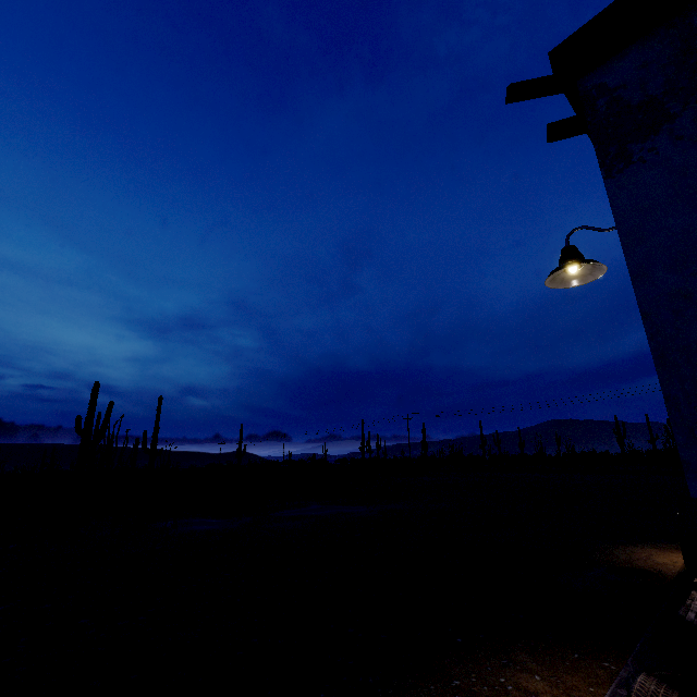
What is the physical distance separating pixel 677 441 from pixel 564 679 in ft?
9.84

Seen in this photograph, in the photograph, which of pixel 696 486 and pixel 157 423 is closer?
pixel 696 486

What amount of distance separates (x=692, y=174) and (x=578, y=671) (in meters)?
4.11

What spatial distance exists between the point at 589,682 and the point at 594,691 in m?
0.12

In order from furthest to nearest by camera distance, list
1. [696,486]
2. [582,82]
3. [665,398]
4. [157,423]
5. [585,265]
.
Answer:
[157,423]
[585,265]
[582,82]
[665,398]
[696,486]

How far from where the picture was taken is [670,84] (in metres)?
1.75

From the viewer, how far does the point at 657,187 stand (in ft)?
5.64

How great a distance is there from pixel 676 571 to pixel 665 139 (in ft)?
24.1

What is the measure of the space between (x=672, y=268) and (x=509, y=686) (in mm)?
3561

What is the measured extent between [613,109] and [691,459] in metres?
1.85

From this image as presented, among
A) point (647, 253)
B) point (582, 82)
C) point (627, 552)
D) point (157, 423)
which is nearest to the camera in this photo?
point (647, 253)

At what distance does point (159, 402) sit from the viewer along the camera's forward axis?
40406mm

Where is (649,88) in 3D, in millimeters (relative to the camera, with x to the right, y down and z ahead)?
(1571, -1355, 1818)

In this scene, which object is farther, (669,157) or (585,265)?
(585,265)

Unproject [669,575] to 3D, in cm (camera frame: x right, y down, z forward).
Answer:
(516, 365, 560)

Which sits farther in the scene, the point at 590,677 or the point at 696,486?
the point at 590,677

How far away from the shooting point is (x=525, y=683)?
3002 millimetres

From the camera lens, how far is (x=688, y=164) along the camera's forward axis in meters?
1.64

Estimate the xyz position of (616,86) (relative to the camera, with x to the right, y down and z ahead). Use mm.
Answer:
(1494, -1458, 1939)

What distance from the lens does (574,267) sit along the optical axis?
303 centimetres

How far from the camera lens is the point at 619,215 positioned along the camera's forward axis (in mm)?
1821

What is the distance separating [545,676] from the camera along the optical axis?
10.2 feet

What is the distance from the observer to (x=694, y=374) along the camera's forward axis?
1.50 meters
